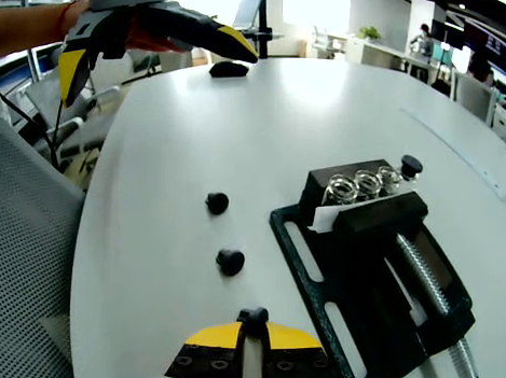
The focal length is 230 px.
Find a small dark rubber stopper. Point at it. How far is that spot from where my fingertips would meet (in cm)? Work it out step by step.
Where the fingertips would meet: at (254, 319), depth: about 12.5 cm
Small dark rubber stopper: at (231, 261), depth: about 14.8 cm
Forward = object depth - fingertip depth = 14.8 - 12.5 = 2.3 cm
Right of the fingertips: about -1.5 cm
Down from the fingertips: about -3.2 cm
Straight-line distance = sqrt(forward^2 + right^2 + down^2) = sqrt(2.3^2 + (-1.5)^2 + (-3.2)^2) = 4.2 cm
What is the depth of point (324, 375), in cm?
6.3
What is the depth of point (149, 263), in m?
0.159
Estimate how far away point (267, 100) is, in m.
0.351
